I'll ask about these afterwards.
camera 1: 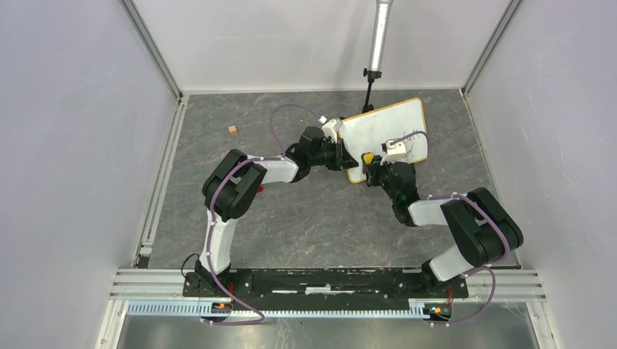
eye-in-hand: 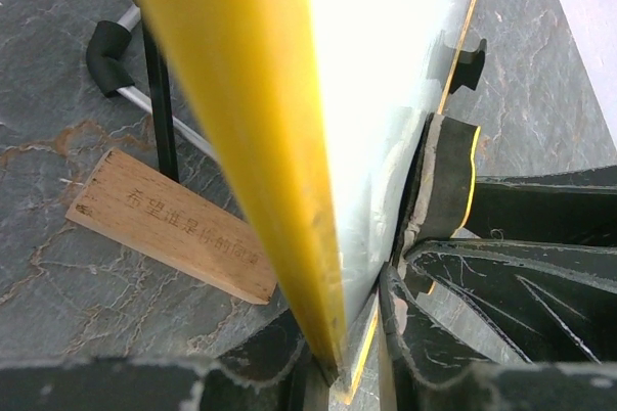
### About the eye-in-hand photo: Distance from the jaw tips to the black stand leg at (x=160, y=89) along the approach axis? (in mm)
47 mm

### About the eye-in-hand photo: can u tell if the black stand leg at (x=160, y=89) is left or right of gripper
left

